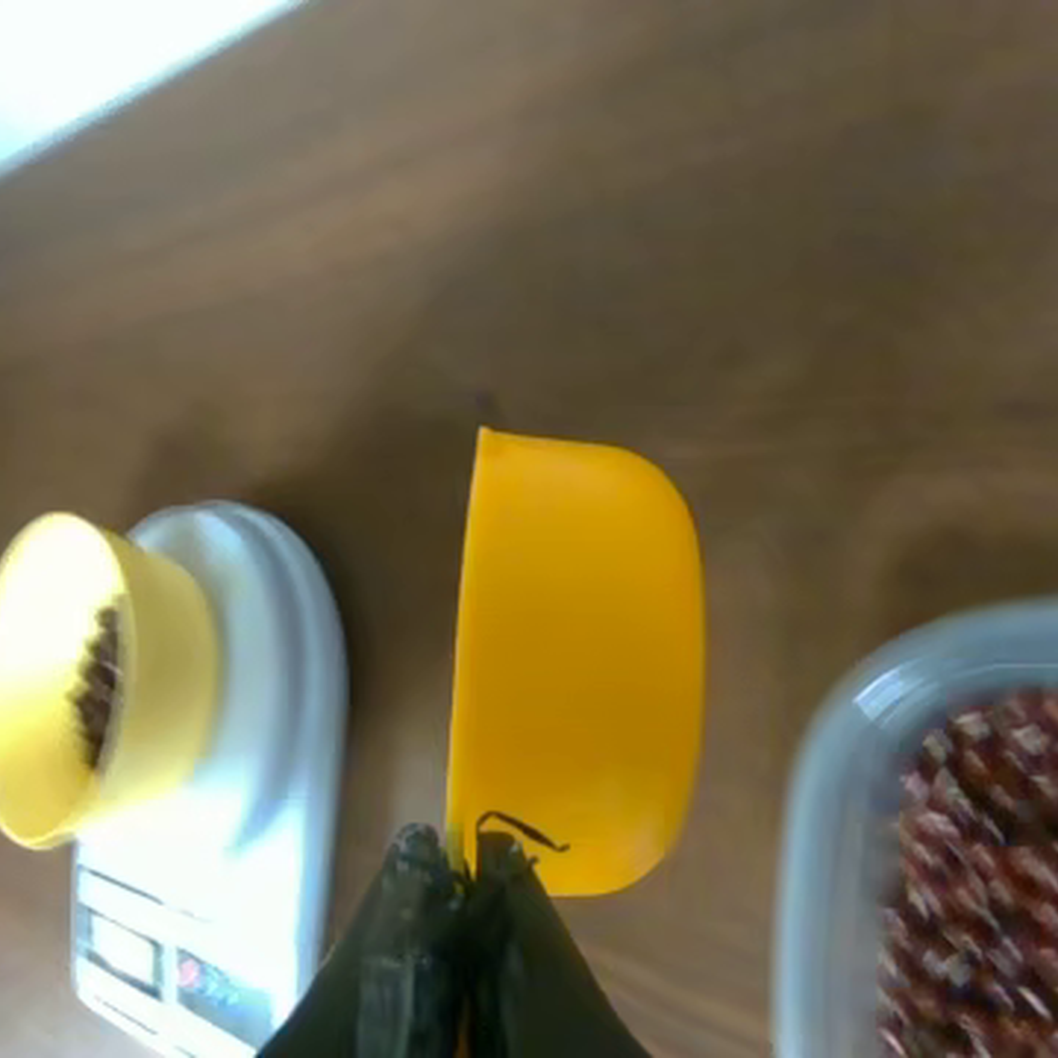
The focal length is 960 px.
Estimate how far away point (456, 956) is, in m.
0.075
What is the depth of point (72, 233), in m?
0.600
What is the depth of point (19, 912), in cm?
49.7
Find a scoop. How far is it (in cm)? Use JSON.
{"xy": [571, 653], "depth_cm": 10.8}
